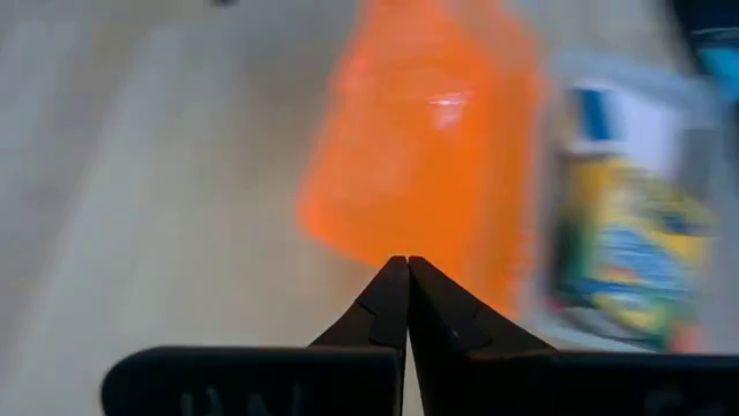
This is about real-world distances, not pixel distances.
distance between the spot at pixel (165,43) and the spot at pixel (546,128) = 300 mm
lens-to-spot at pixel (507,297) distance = 230 mm
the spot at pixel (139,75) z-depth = 274 mm
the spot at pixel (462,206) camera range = 249 mm
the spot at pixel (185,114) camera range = 264 mm
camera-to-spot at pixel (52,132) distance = 251 mm
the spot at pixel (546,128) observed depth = 280 mm
